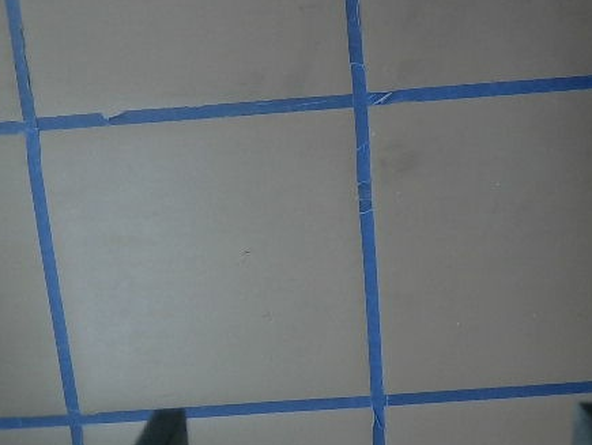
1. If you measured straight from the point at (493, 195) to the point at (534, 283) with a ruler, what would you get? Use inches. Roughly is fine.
3 inches
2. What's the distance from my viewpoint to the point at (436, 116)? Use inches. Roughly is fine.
18 inches
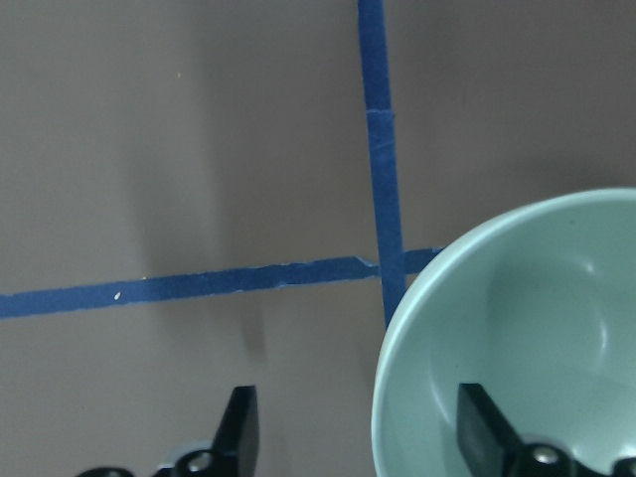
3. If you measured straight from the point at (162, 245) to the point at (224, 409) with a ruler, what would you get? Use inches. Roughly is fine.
3 inches
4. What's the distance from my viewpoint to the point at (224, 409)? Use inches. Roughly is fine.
7 inches
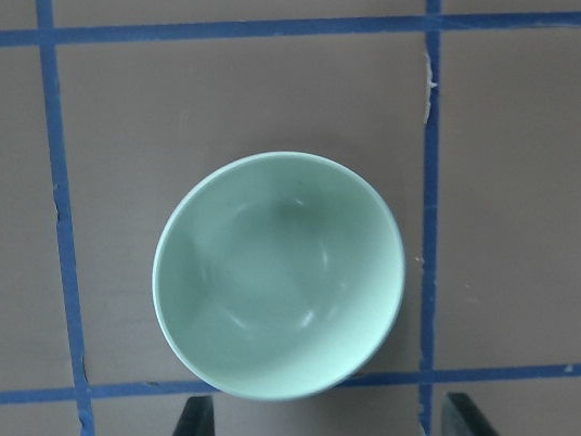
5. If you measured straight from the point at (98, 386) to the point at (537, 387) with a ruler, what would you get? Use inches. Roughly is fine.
12 inches
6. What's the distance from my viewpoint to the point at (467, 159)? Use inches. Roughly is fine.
13 inches
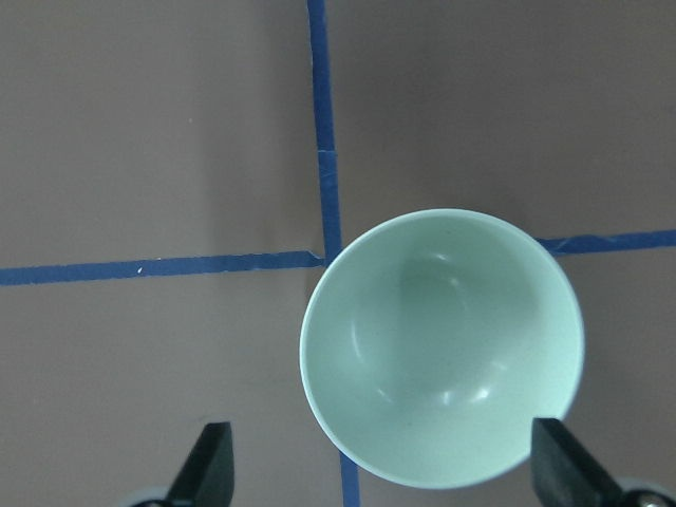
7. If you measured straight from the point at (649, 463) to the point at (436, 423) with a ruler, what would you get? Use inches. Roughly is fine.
6 inches
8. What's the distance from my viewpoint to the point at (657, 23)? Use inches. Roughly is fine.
11 inches
